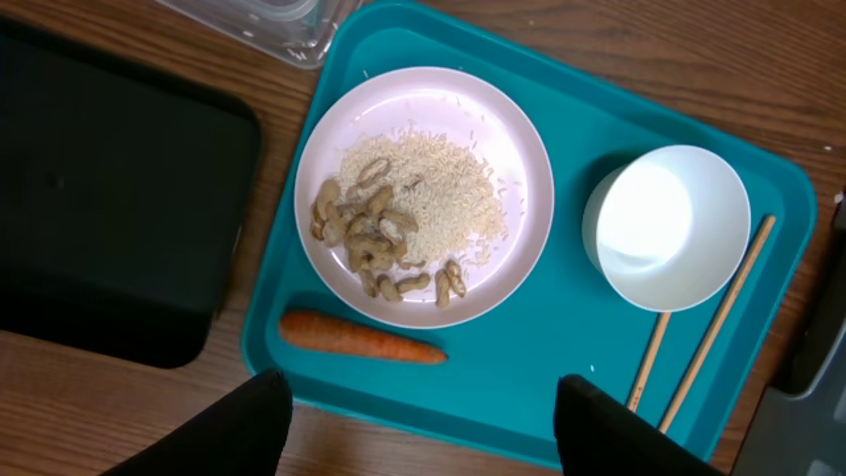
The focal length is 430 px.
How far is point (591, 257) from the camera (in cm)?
32.1
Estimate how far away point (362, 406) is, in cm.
33.6
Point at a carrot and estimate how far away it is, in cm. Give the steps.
Location: (312, 331)
Edge pixels: (281, 326), (434, 347)
Size in the image = sqrt((434 - 281)^2 + (347 - 326)^2) = 154 px
Physical size ≈ 11.5 cm
Distance from the camera = focal length * physical size / size in the image = 430 * 11.5 / 154 = 32.1 cm
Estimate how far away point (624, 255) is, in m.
0.349
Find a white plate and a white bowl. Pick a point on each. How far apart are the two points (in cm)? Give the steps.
White plate: pixel (432, 98), depth ≈ 30.9 cm
White bowl: pixel (665, 222), depth ≈ 34.8 cm
Difference across the image ≈ 21.0 cm
Depth difference = 34.8 - 30.9 = 3.9 cm
Straight-line distance = sqrt(difference across the image^2 + depth difference^2) = sqrt(21.0^2 + 3.9^2) = 21.4 cm
